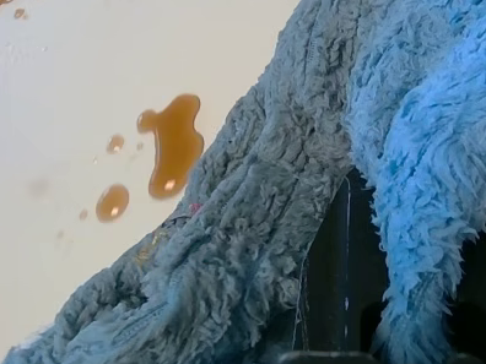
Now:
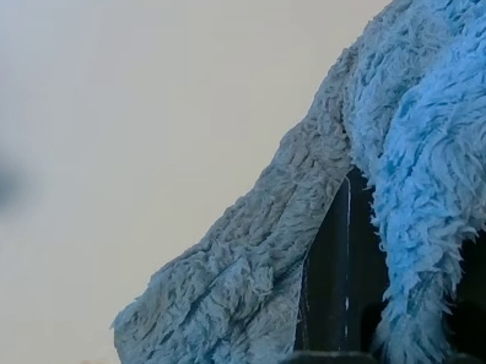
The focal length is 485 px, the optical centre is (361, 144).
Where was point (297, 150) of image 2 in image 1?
moved
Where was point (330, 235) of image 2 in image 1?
on the gripper
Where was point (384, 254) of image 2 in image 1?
on the gripper
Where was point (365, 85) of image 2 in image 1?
moved
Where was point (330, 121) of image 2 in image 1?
moved
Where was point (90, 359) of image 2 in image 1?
out of view
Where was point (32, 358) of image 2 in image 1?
out of view
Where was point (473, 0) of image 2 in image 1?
moved
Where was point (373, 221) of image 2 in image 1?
on the gripper
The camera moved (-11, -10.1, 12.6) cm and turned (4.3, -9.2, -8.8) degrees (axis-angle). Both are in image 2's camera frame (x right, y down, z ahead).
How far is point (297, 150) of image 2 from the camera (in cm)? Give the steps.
Match in image 1: it moved, so can't triangulate
Depth by eye: about 11.4 cm
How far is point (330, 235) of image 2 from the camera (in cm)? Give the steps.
Match in image 1: it moves with the camera, so can't triangulate
Depth by eye: about 8.9 cm
